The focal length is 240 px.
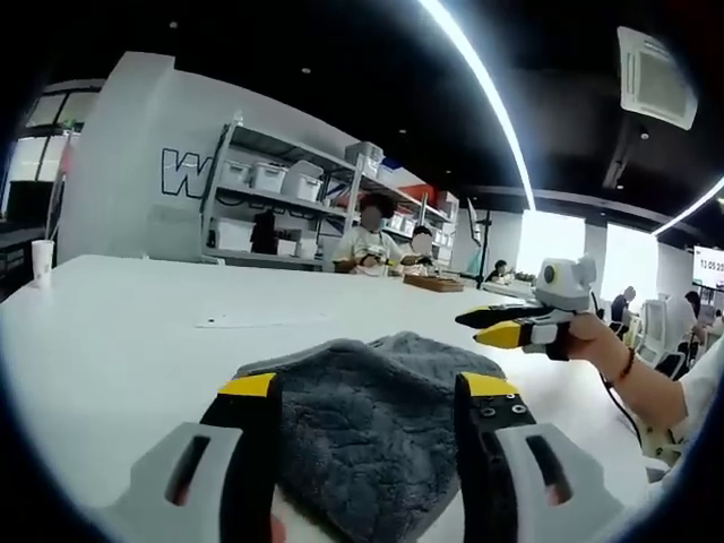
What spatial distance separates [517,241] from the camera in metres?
4.879

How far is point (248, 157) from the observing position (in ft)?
7.091

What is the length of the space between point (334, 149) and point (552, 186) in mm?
4244

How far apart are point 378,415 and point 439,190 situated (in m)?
5.537

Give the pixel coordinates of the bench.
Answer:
[123, 328]

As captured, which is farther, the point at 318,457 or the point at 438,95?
the point at 438,95

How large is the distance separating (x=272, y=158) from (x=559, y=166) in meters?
4.430

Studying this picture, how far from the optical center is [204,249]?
5.050 ft

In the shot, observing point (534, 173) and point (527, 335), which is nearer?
point (527, 335)

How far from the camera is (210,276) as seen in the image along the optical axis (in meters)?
0.610

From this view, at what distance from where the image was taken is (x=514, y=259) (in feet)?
16.076

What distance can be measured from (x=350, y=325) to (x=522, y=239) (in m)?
5.810

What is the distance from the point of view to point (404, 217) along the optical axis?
3.476 m

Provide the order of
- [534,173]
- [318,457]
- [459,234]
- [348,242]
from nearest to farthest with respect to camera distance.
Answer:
[318,457], [348,242], [534,173], [459,234]

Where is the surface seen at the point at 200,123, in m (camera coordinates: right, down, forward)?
(-1.733, -1.543, 1.690)

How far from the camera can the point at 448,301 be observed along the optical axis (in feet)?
3.074

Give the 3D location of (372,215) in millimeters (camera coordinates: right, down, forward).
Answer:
(47, -406, 1711)

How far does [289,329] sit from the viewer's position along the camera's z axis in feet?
1.198
